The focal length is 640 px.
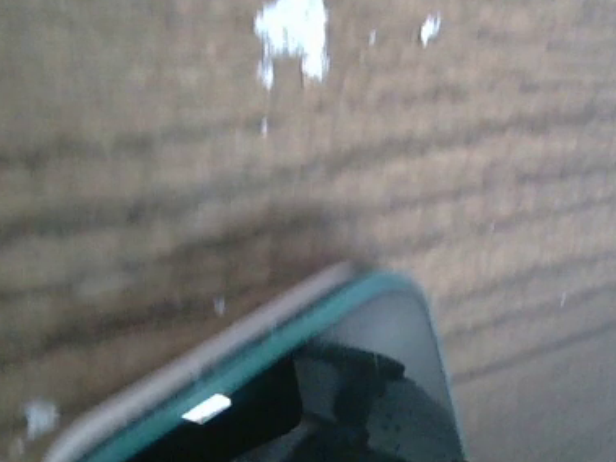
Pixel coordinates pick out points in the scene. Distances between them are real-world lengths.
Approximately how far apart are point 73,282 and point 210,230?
0.024 metres

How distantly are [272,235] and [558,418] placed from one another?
0.354 feet

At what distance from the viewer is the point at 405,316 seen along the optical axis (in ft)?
0.437

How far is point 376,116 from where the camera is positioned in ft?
0.411

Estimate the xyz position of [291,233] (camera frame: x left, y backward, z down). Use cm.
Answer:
(0.3, -11.9, 0.1)

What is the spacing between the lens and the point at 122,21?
9.8cm

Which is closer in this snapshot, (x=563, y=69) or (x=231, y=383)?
(x=231, y=383)

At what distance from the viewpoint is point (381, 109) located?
0.126 m

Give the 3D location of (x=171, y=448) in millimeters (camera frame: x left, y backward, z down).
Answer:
(23, -105, 36)

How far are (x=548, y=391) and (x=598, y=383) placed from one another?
0.024m

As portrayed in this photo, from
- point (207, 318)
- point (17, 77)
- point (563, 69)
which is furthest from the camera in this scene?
point (563, 69)

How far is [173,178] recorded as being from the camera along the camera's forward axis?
105mm

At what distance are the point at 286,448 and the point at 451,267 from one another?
2.14 inches

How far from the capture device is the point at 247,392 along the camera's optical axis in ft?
0.365

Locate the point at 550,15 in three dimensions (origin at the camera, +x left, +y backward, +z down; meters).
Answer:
(-0.056, -0.148, -0.050)

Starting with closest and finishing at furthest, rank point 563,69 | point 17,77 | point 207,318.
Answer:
point 17,77, point 207,318, point 563,69

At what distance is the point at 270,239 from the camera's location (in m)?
0.116

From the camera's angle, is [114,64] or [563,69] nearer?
[114,64]

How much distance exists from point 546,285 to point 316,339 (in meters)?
0.073

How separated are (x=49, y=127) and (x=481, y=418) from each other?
11.8 cm

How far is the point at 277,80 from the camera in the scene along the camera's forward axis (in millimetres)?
113

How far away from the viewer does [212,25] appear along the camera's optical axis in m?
0.106

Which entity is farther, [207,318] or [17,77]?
[207,318]
